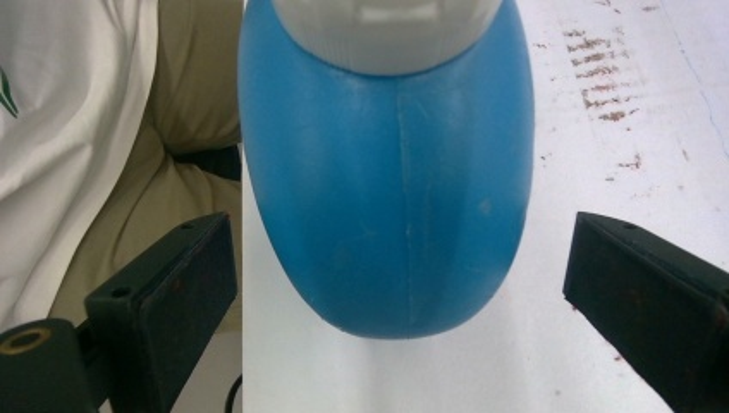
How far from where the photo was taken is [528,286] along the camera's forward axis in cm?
21.2

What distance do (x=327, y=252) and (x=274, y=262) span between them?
166 millimetres

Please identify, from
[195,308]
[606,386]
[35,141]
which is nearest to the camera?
[195,308]

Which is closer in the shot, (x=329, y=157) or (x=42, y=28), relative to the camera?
(x=329, y=157)

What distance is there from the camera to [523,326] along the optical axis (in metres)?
0.206

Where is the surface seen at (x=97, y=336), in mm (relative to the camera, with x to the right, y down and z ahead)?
(-43, 21, 60)

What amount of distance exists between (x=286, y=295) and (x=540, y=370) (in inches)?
5.69

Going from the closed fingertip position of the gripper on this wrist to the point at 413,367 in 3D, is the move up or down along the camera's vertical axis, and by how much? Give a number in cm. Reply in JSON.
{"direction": "down", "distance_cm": 8.0}

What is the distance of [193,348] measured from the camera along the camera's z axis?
0.075 m

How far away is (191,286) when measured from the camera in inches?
2.93

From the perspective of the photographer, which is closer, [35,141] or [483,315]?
[483,315]

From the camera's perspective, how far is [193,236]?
8.1 cm

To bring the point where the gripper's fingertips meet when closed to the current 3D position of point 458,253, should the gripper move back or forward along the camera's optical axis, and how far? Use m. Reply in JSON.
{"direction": "back", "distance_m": 0.052}

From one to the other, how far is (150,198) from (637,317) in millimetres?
365

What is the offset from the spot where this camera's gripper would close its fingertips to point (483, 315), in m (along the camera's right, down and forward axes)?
(0.058, 0.054, 0.095)

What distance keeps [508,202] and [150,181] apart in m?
0.369

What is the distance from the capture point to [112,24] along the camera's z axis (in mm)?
331

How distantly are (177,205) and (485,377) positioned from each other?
29.3 cm

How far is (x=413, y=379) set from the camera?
0.652ft

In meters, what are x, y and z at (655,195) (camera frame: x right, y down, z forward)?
(0.177, -0.006, 0.225)

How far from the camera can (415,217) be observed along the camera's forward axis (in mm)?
57

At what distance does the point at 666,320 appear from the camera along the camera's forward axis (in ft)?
0.220

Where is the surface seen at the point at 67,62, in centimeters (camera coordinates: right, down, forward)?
(-23.5, -11.4, 29.4)

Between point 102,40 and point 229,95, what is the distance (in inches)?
4.72

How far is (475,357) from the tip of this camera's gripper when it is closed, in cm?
12.7

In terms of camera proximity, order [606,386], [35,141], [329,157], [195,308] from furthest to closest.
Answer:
1. [35,141]
2. [606,386]
3. [195,308]
4. [329,157]
